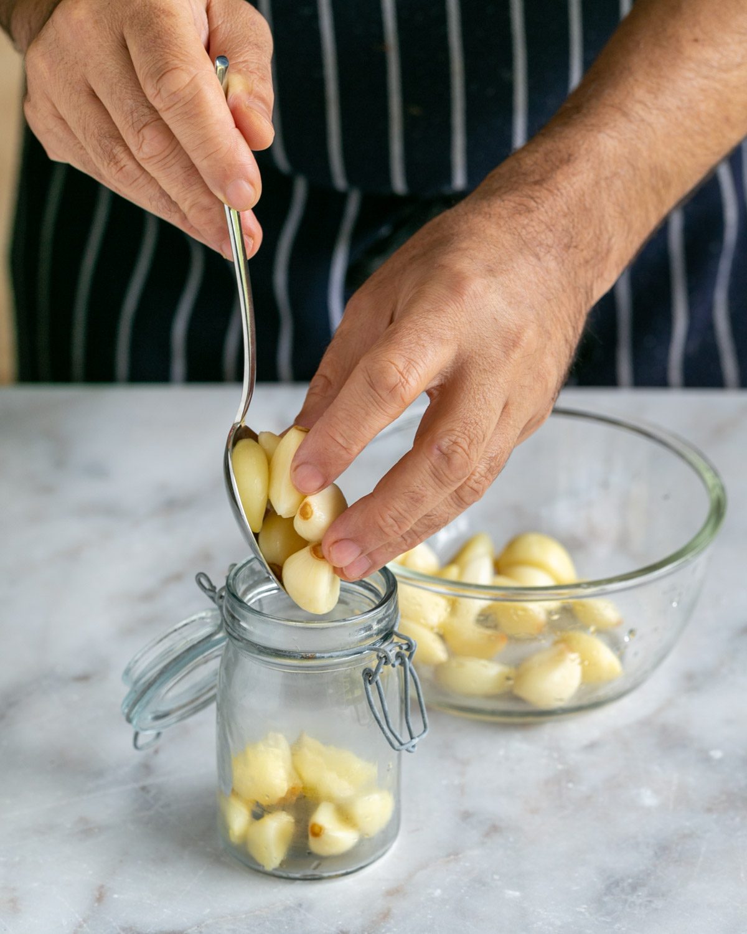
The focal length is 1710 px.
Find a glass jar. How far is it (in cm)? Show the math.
Pixel: (291, 718)
Edge pixels: (203, 575), (363, 864)
Span in the image = √((363 − 203)² + (864 − 575)²) = 330 px
Actual span ≈ 11.5 cm
Distance = focal length × actual span / span in the image = 1710 × 11.5 / 330 = 59.6 cm
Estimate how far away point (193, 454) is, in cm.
90.9
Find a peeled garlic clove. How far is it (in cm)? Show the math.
Pixel: (251, 480)
Edge pixels: (246, 438), (257, 532)
Span in the image = √((257 − 246)² + (532 − 438)²) = 95 px
Actual span ≈ 3.3 cm
Distance = focal length × actual span / span in the image = 1710 × 3.3 / 95 = 59.4 cm
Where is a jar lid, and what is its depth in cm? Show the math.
Pixel: (173, 676)
Edge pixels: (132, 741), (218, 609)
Span in the image = √((218 − 132)² + (741 − 609)²) = 158 px
Actual span ≈ 5.7 cm
Distance = focal length × actual span / span in the image = 1710 × 5.7 / 158 = 61.7 cm
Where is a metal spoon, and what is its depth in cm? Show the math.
Pixel: (249, 358)
Edge pixels: (223, 55), (279, 586)
Span in the image = √((279 − 223)² + (586 − 55)²) = 534 px
Actual span ≈ 19.0 cm
Distance = focal length × actual span / span in the image = 1710 × 19.0 / 534 = 60.8 cm
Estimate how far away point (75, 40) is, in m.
0.61
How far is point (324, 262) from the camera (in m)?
0.99
